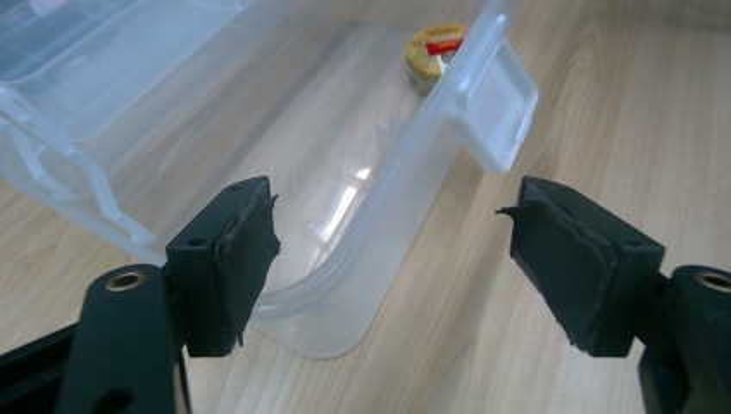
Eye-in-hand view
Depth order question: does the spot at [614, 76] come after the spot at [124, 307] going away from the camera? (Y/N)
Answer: Y
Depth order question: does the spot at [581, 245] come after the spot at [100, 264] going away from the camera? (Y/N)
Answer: N
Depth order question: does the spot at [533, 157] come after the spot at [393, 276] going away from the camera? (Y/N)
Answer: Y
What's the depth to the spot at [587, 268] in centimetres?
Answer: 7.6
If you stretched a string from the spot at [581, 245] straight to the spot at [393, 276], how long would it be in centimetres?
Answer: 15.6
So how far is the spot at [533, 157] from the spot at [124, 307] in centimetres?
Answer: 26.1
